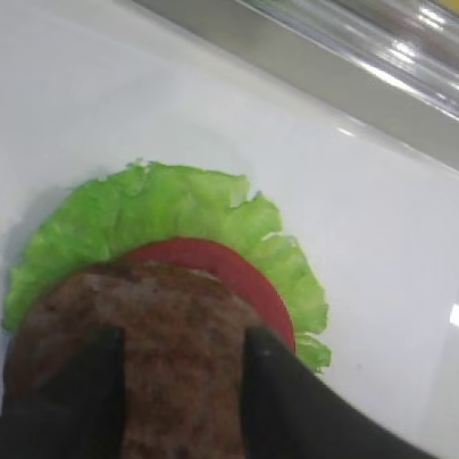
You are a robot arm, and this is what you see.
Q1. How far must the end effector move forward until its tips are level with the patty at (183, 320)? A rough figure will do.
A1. 1 inch

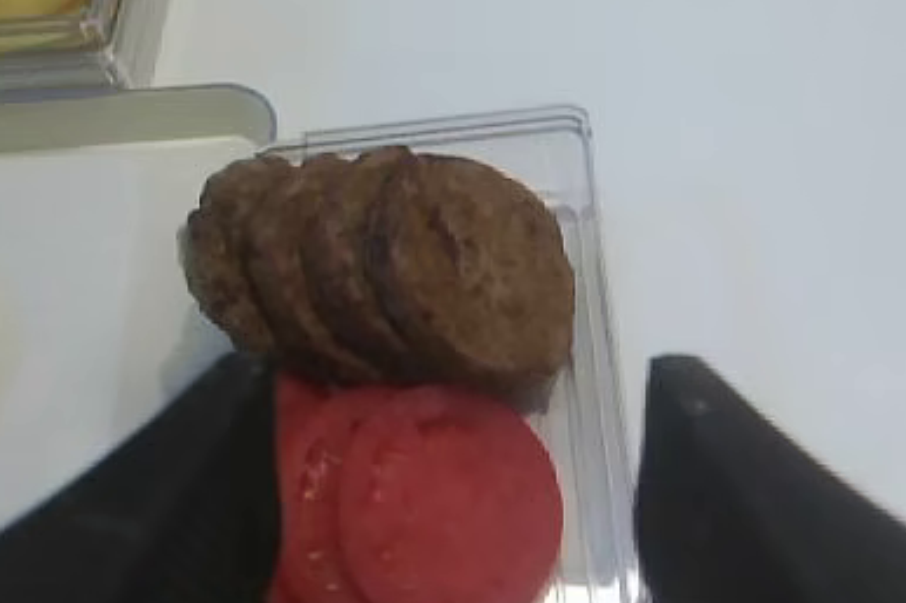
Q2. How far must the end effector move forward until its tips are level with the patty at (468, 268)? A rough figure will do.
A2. 11 inches

